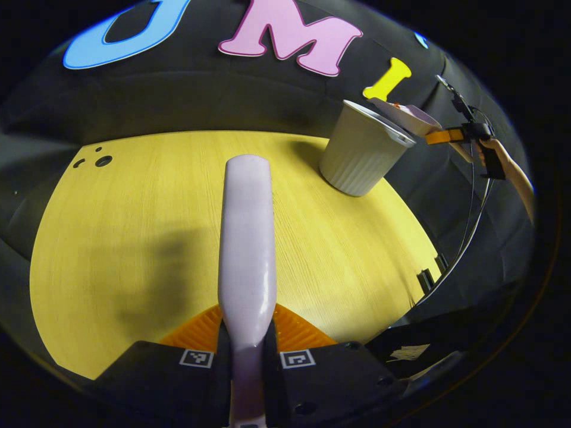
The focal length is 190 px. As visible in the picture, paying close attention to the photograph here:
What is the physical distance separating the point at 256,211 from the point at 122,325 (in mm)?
287

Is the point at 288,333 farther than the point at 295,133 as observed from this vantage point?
No

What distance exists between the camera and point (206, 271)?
271 millimetres

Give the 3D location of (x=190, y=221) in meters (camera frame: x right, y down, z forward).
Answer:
(-0.175, 0.016, 0.322)

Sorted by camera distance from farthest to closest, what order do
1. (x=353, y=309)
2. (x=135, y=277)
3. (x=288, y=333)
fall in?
(x=353, y=309)
(x=135, y=277)
(x=288, y=333)

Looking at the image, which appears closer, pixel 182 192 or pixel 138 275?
pixel 138 275

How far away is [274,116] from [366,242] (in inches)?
20.85

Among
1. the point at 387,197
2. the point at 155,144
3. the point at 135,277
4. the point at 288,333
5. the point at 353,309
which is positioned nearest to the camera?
the point at 288,333

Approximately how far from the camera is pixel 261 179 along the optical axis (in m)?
0.140

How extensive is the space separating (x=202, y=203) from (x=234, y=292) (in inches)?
11.98

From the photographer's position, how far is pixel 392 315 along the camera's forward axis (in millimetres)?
325

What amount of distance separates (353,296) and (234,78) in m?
0.661

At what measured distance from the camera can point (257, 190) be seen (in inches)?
5.29

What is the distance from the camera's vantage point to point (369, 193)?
60.8 cm

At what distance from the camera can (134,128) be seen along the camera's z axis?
1.274ft

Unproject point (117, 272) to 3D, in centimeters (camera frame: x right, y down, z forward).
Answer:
(-26.5, 11.0, 20.4)

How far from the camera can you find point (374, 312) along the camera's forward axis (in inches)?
12.60

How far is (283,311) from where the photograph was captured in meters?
0.121

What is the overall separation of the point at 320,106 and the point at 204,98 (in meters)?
0.394

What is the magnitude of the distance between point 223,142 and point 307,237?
41.4 centimetres

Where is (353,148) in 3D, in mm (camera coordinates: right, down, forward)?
(178, -187, 440)

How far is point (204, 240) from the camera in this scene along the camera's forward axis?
307 mm

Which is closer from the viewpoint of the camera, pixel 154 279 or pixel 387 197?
pixel 154 279
